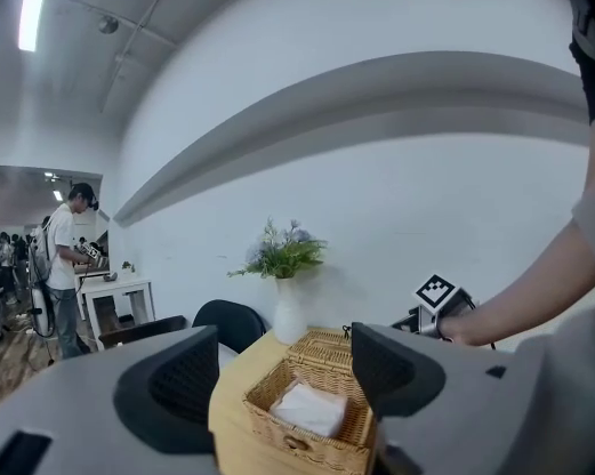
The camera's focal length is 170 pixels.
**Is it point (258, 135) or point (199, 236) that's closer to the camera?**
Point (258, 135).

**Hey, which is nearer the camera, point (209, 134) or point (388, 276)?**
Point (388, 276).

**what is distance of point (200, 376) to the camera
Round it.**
Around 6 centimeters.

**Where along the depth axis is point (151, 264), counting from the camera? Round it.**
Around 117 centimeters.

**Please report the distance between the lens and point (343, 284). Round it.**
Around 52 centimeters.

